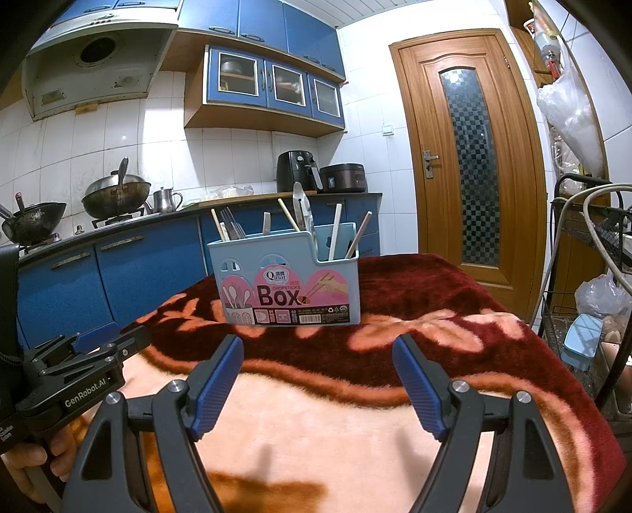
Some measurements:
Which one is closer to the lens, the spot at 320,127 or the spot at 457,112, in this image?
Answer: spot at 457,112
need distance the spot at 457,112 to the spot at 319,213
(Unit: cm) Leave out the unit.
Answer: 110.2
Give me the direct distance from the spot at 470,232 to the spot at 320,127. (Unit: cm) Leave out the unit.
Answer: 123.9
